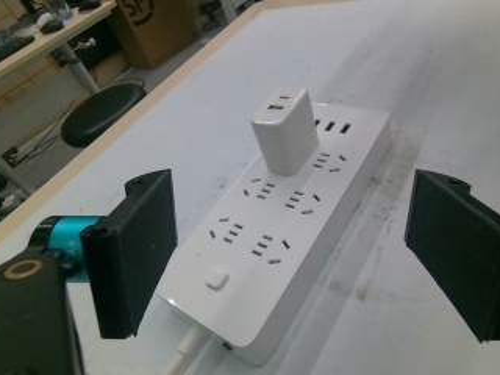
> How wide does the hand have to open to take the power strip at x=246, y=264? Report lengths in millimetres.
89 mm
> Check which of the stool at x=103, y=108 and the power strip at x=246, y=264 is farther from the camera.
The stool
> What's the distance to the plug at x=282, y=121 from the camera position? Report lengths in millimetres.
229 mm
